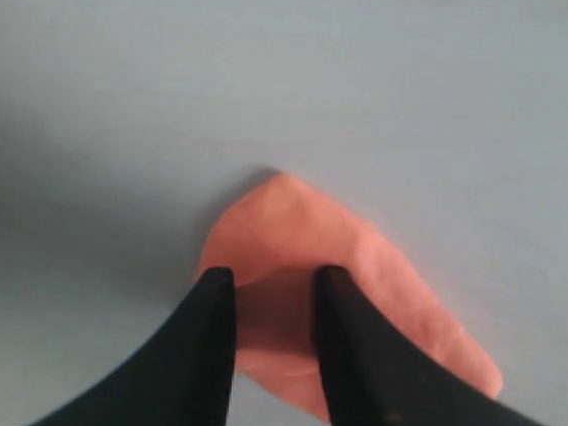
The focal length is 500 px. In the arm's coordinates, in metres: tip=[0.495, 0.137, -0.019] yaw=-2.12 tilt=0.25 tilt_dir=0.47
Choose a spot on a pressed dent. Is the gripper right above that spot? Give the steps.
Pressed dent: at (286, 231)
Going straight down, the gripper lands at: (278, 307)
Error right in the image ≈ 0.002 m
Error up in the image ≈ 0.021 m
Image right, in the arm's axes = (cos(yaw), sin(yaw)) = (cos(-2.12), sin(-2.12)) = (-0.522, -0.853)
Image up, in the arm's axes = (-sin(yaw), cos(yaw)) = (0.853, -0.522)
Move = error right × image right + error up × image up = 0.002 × (-0.522, -0.853) + 0.021 × (0.853, -0.522) = (0.017, -0.013) m
New position = tip + move = (0.495, 0.137) + (0.017, -0.013) = (0.512, 0.124) m
Distance to move = √(0.017² + (-0.013)²) = 0.021 m
Lined up (within 0.02 m)? 0.021 ≥ 0.02, so no
